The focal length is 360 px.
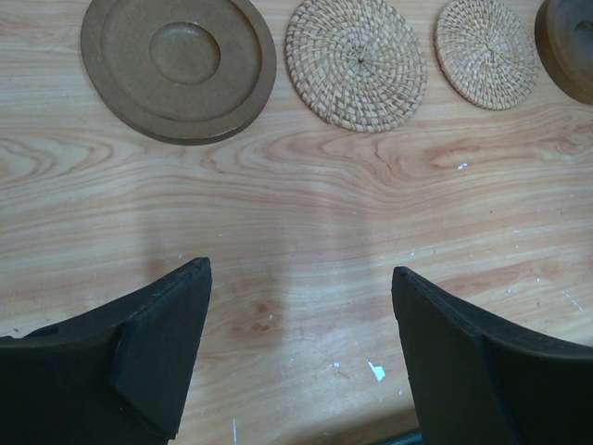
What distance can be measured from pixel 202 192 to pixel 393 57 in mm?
166

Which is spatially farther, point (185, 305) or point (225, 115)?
point (225, 115)

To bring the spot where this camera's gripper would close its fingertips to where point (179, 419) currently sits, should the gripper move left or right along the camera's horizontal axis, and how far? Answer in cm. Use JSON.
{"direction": "left", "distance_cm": 3.9}

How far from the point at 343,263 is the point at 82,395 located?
18.0 centimetres

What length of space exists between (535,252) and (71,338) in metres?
0.306

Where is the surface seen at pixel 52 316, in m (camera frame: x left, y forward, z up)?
(0.128, 0.184, -0.047)

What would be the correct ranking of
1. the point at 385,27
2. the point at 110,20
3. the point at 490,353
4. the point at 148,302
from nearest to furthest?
the point at 490,353 < the point at 148,302 < the point at 110,20 < the point at 385,27

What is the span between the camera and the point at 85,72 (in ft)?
0.669

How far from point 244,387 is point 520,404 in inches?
6.75

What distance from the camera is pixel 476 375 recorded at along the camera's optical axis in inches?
2.99

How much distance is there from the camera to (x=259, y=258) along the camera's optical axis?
0.714 feet

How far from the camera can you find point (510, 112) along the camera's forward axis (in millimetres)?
290

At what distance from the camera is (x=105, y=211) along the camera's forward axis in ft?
0.648

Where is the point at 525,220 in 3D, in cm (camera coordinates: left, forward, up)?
(-17.4, 27.8, 0.4)

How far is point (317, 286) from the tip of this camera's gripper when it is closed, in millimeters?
79

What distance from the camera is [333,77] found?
242 millimetres

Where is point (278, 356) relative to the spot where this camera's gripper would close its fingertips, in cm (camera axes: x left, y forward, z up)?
(1.3, 6.3, -5.8)

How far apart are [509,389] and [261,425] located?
174 millimetres

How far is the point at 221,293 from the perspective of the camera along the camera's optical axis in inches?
8.22

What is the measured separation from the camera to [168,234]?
0.205m

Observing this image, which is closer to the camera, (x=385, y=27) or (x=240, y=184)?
(x=240, y=184)

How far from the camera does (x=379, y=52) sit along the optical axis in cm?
25.5

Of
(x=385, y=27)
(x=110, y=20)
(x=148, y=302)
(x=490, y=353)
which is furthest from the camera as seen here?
(x=385, y=27)

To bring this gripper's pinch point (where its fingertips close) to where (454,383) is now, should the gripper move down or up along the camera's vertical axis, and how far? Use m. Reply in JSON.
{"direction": "down", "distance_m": 0.020}

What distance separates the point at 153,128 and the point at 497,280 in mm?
253

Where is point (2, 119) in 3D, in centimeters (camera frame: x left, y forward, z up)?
(15.9, 18.9, 5.6)

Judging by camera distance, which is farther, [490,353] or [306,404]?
[306,404]
